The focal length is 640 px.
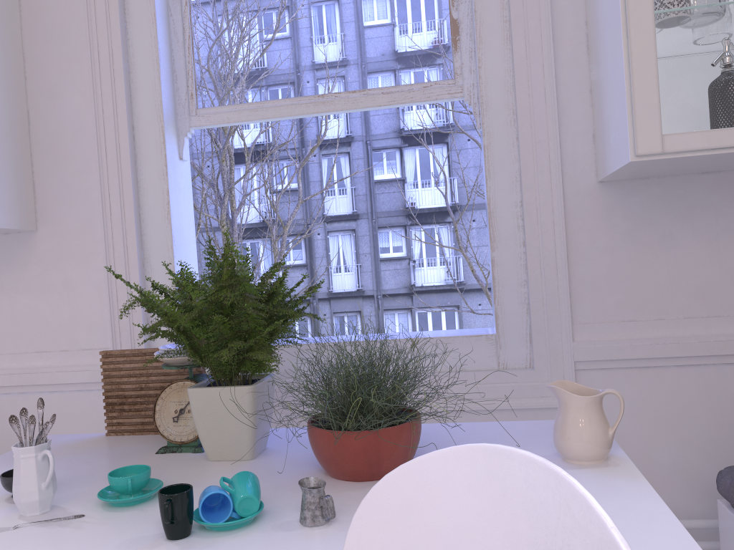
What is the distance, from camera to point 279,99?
213cm

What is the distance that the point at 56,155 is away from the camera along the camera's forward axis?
2.11 m

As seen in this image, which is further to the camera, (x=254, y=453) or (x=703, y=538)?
(x=703, y=538)

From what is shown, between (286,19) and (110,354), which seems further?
(286,19)

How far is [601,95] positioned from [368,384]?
40.5 inches

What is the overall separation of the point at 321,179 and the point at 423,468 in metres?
4.79

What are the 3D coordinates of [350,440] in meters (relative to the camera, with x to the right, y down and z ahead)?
(-0.03, 0.32, 1.21)

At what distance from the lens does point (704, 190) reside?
5.88 feet

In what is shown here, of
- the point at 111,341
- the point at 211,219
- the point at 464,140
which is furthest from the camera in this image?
the point at 211,219

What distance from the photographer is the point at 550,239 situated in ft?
6.09

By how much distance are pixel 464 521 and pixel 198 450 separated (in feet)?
3.27

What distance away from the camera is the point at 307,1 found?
211cm

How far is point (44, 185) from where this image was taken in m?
2.12

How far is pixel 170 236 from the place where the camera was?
6.86 ft

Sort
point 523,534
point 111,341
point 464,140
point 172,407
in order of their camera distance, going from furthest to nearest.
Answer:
point 464,140
point 111,341
point 172,407
point 523,534

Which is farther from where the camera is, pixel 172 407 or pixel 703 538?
pixel 703 538

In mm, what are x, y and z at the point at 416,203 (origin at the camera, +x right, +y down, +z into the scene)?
(406, -590, 5260)

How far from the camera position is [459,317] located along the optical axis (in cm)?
523

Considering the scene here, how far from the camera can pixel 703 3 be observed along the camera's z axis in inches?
55.7

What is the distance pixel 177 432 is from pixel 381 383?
586mm

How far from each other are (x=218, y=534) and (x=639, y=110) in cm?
124

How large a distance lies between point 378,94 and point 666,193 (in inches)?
36.5

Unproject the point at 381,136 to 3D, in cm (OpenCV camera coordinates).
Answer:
(12, -115, 529)
